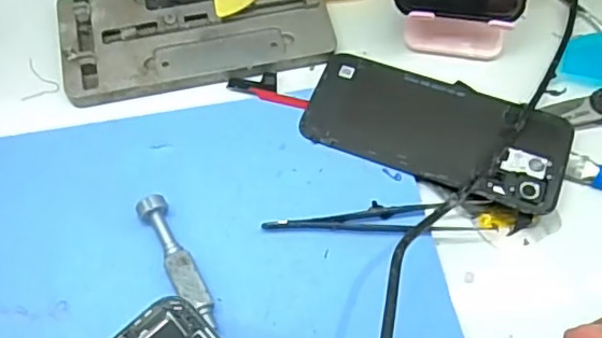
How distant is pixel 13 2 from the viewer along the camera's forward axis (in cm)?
44.7

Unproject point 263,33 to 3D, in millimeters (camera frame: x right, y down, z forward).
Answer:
(-26, -90, 422)

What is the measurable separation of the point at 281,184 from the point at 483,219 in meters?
0.122

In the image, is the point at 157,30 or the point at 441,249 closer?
the point at 441,249

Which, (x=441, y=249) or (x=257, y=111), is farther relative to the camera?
(x=257, y=111)

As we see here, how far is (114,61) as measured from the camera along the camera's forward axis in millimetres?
407

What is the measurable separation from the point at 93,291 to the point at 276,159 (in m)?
0.133

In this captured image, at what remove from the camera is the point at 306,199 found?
37.0 cm

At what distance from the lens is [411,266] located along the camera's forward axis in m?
0.352

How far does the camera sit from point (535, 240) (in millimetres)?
371

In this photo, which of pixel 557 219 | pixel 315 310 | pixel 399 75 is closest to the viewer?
pixel 315 310

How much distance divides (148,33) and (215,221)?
0.469ft

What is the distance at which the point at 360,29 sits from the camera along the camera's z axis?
43.7 centimetres

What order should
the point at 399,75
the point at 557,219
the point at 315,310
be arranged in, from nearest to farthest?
the point at 315,310 < the point at 557,219 < the point at 399,75

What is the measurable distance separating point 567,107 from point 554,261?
0.331 ft

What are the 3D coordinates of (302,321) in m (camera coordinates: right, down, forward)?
(0.001, 0.084, 0.336)

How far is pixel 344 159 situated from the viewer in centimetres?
38.2

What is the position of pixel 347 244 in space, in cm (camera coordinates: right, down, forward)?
(2.6, 4.4, 35.6)

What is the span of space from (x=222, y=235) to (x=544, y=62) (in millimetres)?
241

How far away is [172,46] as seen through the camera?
16.41 inches

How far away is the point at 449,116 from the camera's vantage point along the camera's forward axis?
397mm
